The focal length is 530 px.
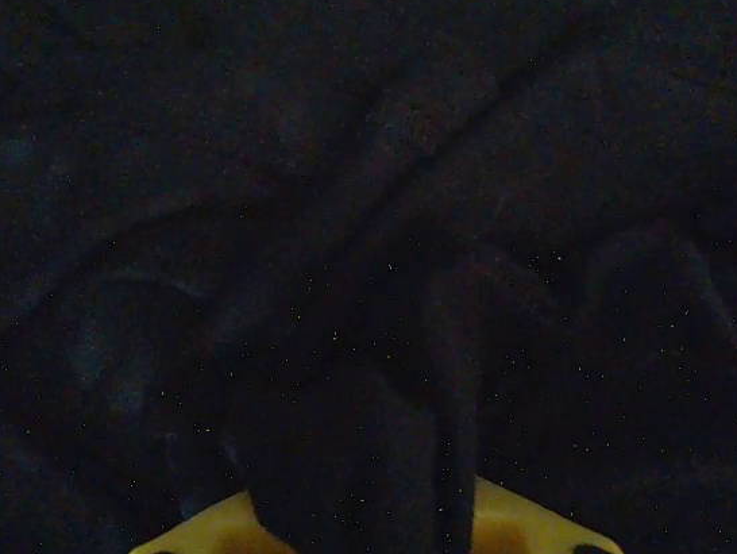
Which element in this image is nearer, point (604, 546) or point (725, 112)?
point (604, 546)

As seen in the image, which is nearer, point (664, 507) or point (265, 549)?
point (265, 549)

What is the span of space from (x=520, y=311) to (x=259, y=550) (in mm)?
60

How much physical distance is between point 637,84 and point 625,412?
6.7 cm

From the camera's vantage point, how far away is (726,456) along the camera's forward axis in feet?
0.326

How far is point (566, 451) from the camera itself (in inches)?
4.00

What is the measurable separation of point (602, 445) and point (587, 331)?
2.2cm

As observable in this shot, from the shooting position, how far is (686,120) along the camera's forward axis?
0.111 meters

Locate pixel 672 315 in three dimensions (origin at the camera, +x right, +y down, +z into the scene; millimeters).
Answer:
(59, 8, 103)

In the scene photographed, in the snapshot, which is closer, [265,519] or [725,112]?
[265,519]

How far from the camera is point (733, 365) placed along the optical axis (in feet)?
0.330

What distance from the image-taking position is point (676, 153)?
4.36 inches

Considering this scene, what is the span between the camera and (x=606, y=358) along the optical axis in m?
0.103

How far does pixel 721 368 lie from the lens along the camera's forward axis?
3.98 inches

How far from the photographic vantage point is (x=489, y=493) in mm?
76

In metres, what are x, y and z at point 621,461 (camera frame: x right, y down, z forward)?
(0.048, 0.035, 0.100)

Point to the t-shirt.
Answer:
[339,174]

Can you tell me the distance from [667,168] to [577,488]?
0.068m
